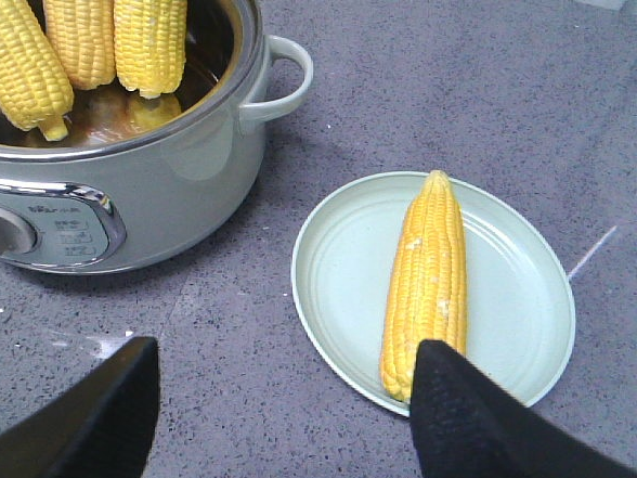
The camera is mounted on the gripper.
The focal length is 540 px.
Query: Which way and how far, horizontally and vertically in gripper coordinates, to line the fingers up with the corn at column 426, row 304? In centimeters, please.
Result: Right 8.8 centimeters / down 8.6 centimeters
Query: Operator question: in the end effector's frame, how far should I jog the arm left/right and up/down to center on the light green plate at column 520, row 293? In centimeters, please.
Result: Right 17.0 centimeters / down 10.3 centimeters
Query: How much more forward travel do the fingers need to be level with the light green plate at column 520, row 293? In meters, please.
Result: 0.251 meters
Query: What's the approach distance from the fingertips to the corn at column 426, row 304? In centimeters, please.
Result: 20.2 centimeters
